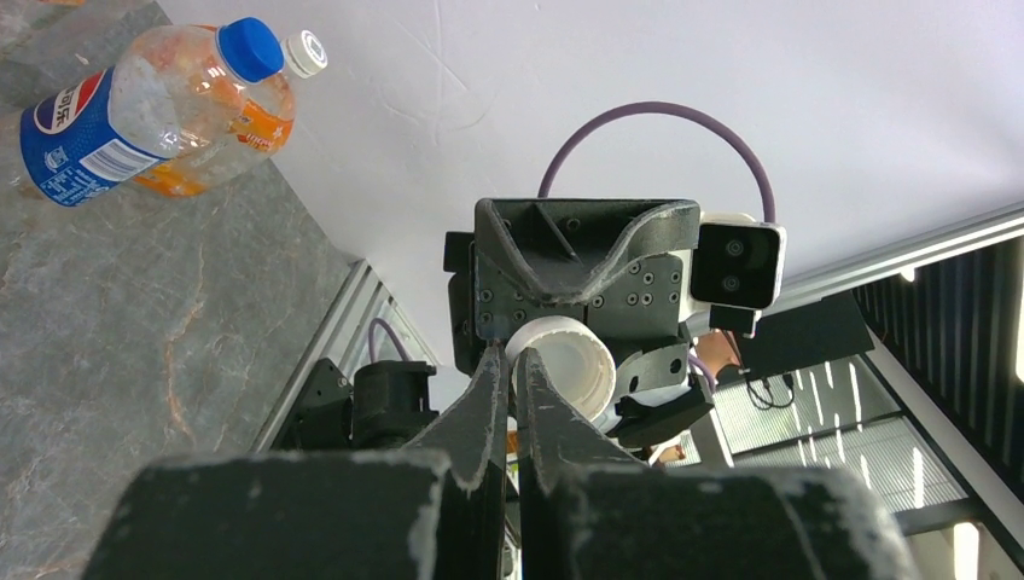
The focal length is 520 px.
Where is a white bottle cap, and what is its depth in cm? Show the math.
Pixel: (570, 347)
Edges: (523, 326), (613, 392)
Apparent span = √((613 − 523)² + (392 − 326)²) = 112 px
Actual span ≈ 3.3 cm
Depth = focal length × actual span ÷ apparent span = 520 × 3.3 ÷ 112 = 15.3 cm
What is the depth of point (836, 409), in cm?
368.8
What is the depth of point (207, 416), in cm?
43.8
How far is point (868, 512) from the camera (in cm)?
3.2
